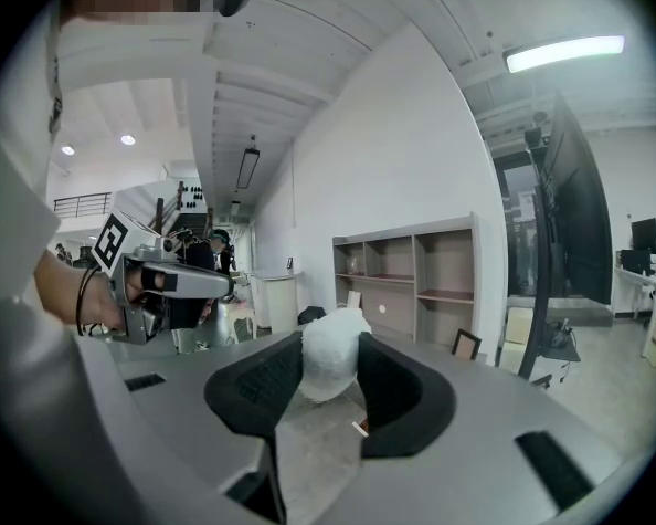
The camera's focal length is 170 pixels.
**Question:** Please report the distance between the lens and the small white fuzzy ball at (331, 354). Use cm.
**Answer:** Approx. 9.6 cm

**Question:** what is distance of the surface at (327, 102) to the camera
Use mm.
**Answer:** Approx. 1243 mm

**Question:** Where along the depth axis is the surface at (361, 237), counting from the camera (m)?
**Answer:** Approx. 1.134 m

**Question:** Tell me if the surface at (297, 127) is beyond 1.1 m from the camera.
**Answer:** Yes

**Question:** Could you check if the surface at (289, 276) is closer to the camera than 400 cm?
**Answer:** Yes

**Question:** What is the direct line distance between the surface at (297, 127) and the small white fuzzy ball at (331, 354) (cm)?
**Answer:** Approx. 257.8 cm

